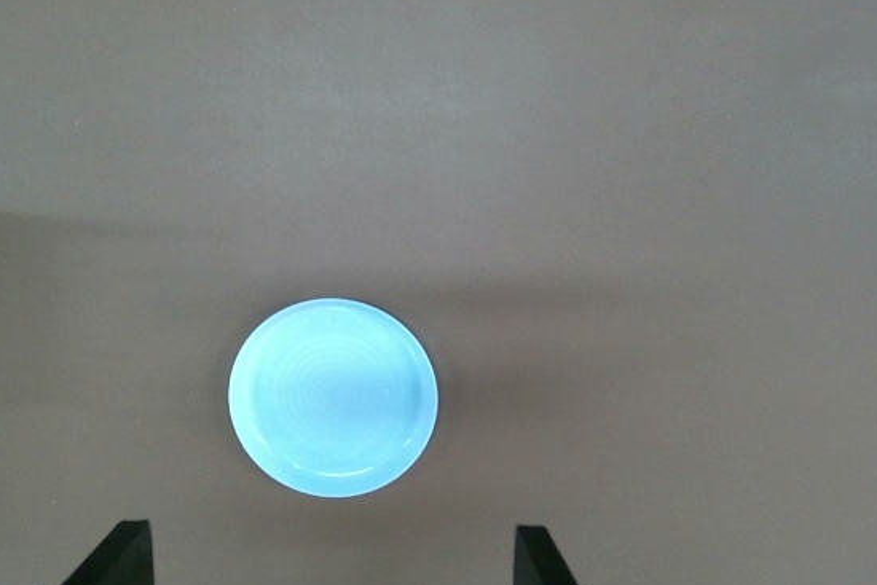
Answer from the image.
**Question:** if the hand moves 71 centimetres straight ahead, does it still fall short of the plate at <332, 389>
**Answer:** No

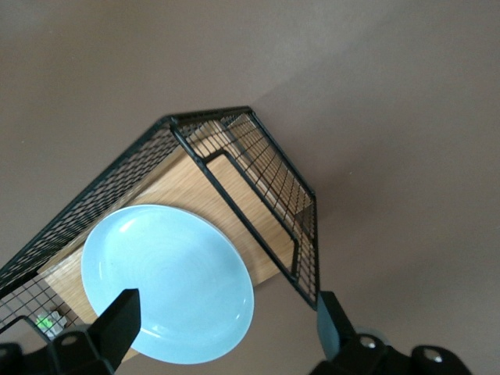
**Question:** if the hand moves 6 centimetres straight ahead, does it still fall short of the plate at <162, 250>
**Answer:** Yes

